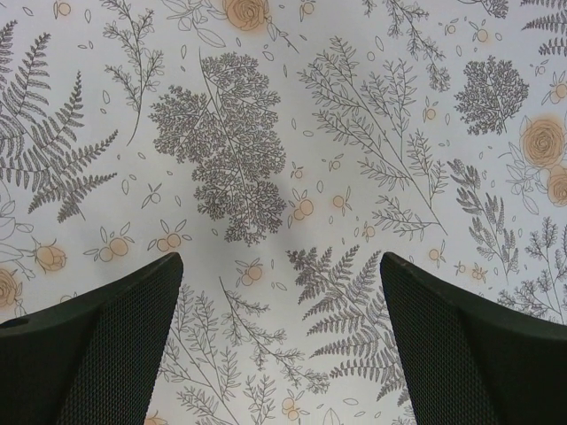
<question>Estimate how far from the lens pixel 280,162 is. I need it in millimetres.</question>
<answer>247 millimetres</answer>
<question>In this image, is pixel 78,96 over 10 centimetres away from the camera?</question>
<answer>yes</answer>
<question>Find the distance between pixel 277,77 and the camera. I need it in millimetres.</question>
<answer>242 millimetres</answer>
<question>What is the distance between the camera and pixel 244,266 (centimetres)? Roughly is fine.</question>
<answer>25 centimetres</answer>
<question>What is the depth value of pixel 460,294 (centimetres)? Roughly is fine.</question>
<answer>10 centimetres</answer>
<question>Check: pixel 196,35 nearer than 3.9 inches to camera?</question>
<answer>no</answer>
